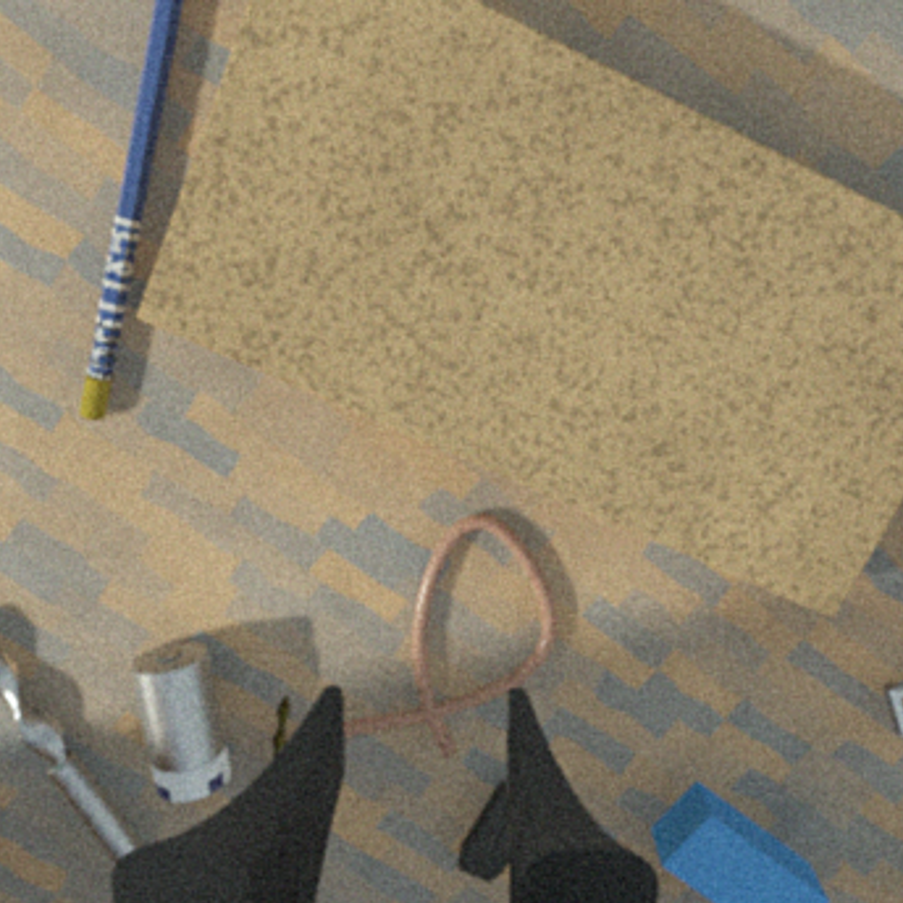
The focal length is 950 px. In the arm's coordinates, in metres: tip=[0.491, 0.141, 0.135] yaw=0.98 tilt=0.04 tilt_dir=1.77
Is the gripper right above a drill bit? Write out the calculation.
Drill bit: at (48, 746)
Spot straight below the gripper: (444, 465)
Gap right in the picture ≈ -0.144 m
Gap up in the picture ≈ -0.104 m
Picture right, in the arm's axes = (cos(yaw), sin(yaw)) = (cos(0.98), sin(0.98)) = (0.557, 0.830)
Picture up, in the arm's axes = (-sin(yaw), cos(yaw)) = (-0.830, 0.557)
Move = gap right · picture right + gap up · picture up = -0.144 · (0.557, 0.830) + (-0.104) · (-0.830, 0.557) = (0.006, -0.177) m
Goal = tip + move = (0.491, 0.141) + (0.006, -0.177) = (0.497, -0.036) m
Length of the move = √(0.006² + (-0.177)²) = 0.177 m
Lined up (within 0.02 m)? 0.177 ≥ 0.02, so no
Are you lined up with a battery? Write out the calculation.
Battery: at (182, 720)
Spot straight below the gripper: (444, 465)
Gap right in the picture ≈ -0.089 m
Gap up in the picture ≈ -0.084 m
Picture right, in the arm's axes = (cos(yaw), sin(yaw)) = (cos(0.98), sin(0.98)) = (0.557, 0.830)
Picture up, in the arm's axes = (-sin(yaw), cos(yaw)) = (-0.830, 0.557)
Move = gap right · picture right + gap up · picture up = -0.089 · (0.557, 0.830) + (-0.084) · (-0.830, 0.557) = (0.020, -0.121) m
Goal = tip + move = (0.491, 0.141) + (0.020, -0.121) = (0.511, 0.020) m
Length of the move = √(0.020² + (-0.121)²) = 0.123 m
Lined up (within 0.02 m)? 0.123 ≥ 0.02, so no
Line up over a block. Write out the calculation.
Block: at (738, 864)
Spot straight below the gripper: (444, 465)
Gap right in the picture ≈ 0.109 m
Gap up in the picture ≈ -0.148 m
Picture right, in the arm's axes = (cos(yaw), sin(yaw)) = (cos(0.98), sin(0.98)) = (0.557, 0.830)
Picture up, in the arm's axes = (-sin(yaw), cos(yaw)) = (-0.830, 0.557)
Move = gap right · picture right + gap up · picture up = 0.109 · (0.557, 0.830) + (-0.148) · (-0.830, 0.557) = (0.184, 0.008) m
Goal = tip + move = (0.491, 0.141) + (0.184, 0.008) = (0.675, 0.149) m
Length of the move = √(0.184² + 0.008²) = 0.184 m
Lined up before the move (within 0.02 m)? 0.184 ≥ 0.02, so no
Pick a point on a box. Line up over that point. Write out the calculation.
Box: at (573, 284)
Spot straight below the gripper: (444, 465)
Gap right in the picture ≈ 0.040 m
Gap up in the picture ≈ 0.064 m
Picture right, in the arm's axes = (cos(yaw), sin(yaw)) = (cos(0.98), sin(0.98)) = (0.557, 0.830)
Picture up, in the arm's axes = (-sin(yaw), cos(yaw)) = (-0.830, 0.557)
Move = gap right · picture right + gap up · picture up = 0.040 · (0.557, 0.830) + 0.064 · (-0.830, 0.557) = (-0.031, 0.069) m
Goal = tip + move = (0.491, 0.141) + (-0.031, 0.069) = (0.460, 0.210) m
Length of the move = √((-0.031)² + 0.069²) = 0.076 m
Lined up before the move (within 0.02 m)? 0.076 ≥ 0.02, so no
